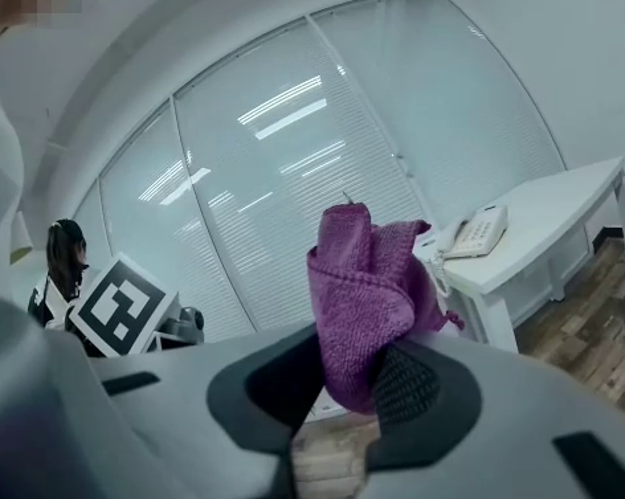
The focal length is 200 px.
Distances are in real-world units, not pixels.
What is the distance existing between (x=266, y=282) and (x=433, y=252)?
829 millimetres

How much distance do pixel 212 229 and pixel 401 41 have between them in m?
1.62

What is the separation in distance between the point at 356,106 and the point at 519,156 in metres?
1.00

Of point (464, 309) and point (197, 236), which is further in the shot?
point (197, 236)

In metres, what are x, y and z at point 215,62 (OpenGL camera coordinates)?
(-0.728, 1.222, -0.974)

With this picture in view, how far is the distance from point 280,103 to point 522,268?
126.2 centimetres

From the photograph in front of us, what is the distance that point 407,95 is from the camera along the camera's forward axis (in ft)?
2.62

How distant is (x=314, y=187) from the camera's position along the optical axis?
3.183 ft

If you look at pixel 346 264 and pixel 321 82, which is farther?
pixel 321 82

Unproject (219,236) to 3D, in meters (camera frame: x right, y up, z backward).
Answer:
(-0.534, 0.065, -1.120)

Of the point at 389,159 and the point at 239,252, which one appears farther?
the point at 239,252

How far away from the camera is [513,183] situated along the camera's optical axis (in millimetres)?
730

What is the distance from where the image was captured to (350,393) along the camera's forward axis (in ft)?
0.30

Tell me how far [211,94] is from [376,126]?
1.10 m

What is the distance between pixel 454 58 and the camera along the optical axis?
0.68 m

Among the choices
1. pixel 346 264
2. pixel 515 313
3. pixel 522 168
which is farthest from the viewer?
pixel 515 313

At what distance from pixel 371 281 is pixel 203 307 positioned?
136.0 centimetres

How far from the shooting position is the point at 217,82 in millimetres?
1021

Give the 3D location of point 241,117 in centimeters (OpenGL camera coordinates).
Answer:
(-44.4, 75.7, -101.0)

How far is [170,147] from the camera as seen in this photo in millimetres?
1127

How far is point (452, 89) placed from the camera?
725 millimetres

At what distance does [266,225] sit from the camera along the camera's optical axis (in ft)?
3.45

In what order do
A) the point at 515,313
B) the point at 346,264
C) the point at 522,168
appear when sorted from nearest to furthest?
the point at 346,264
the point at 522,168
the point at 515,313
